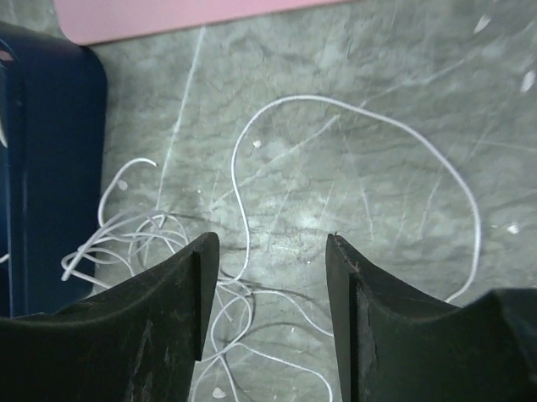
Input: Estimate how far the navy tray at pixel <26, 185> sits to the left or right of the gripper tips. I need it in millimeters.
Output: 129 millimeters left
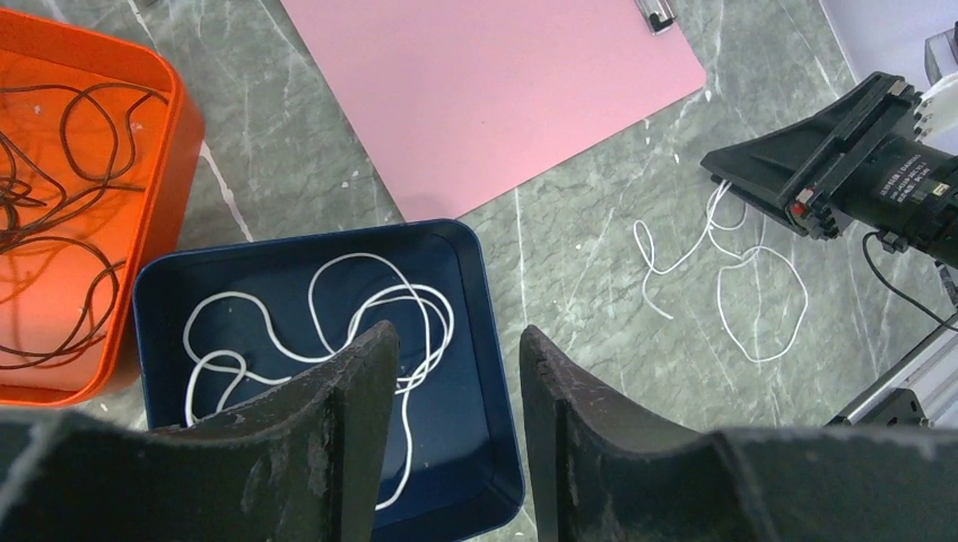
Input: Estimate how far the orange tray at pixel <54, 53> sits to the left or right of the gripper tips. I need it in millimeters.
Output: 230 millimeters left
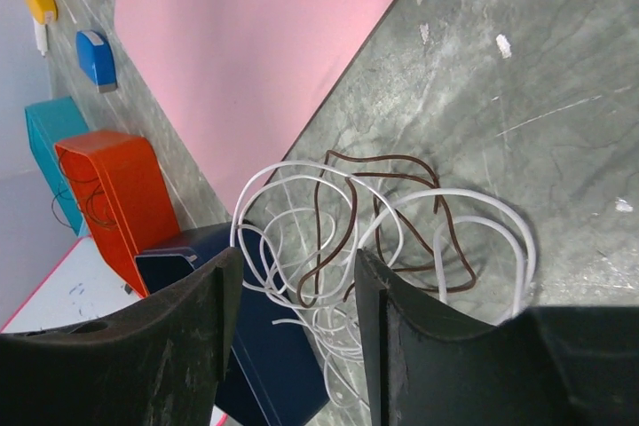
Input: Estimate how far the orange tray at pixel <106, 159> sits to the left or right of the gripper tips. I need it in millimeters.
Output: 203 millimeters left
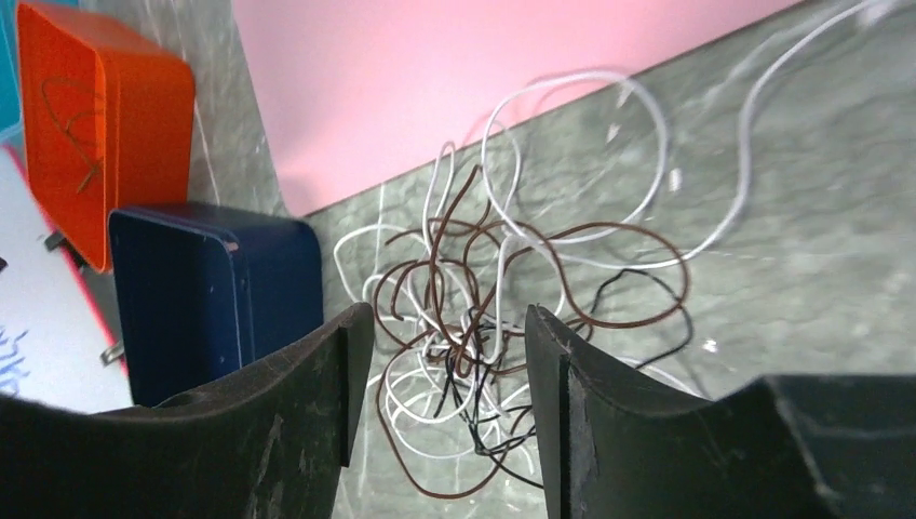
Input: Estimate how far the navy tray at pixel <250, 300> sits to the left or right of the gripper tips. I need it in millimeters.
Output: 122 millimeters left
